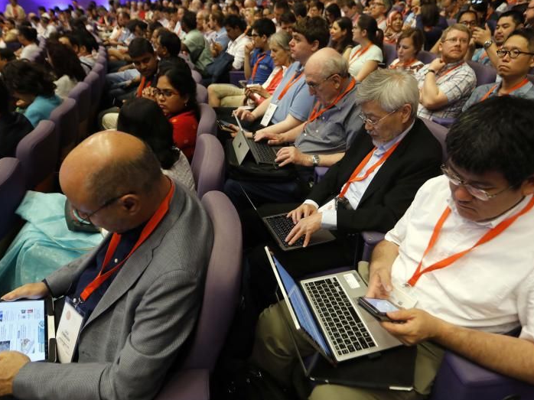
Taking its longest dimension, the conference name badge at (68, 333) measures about 12.8 centimetres.
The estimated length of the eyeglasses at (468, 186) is 12.3 centimetres.
